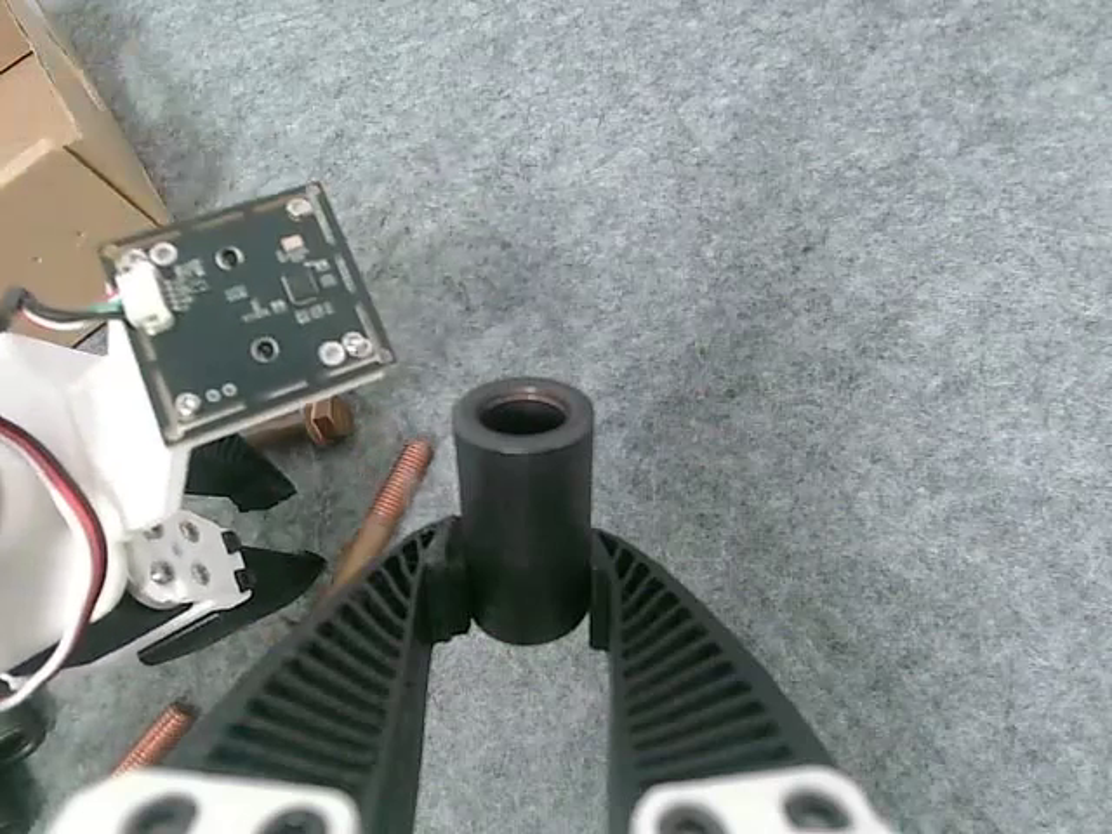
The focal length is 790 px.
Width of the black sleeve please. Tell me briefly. Somewhere near 2.0 cm.
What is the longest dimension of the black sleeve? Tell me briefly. I make the black sleeve about 4.3 cm.
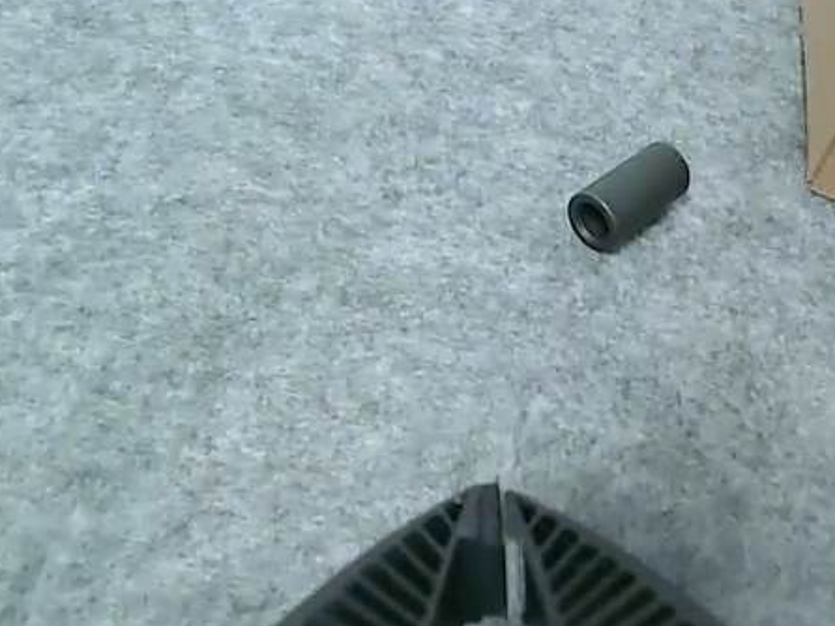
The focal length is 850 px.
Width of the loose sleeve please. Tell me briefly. Somewhere near 1.5 cm.
